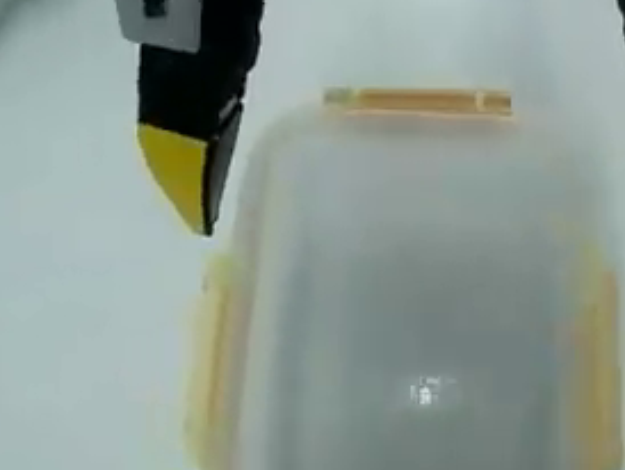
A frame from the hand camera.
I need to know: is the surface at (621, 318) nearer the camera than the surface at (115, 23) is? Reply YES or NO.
YES

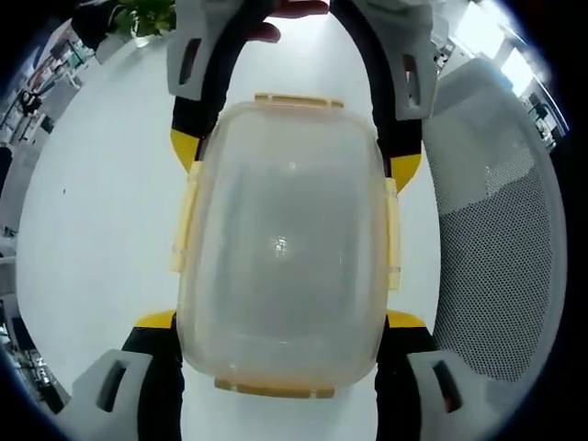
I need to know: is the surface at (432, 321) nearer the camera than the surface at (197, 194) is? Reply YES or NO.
NO

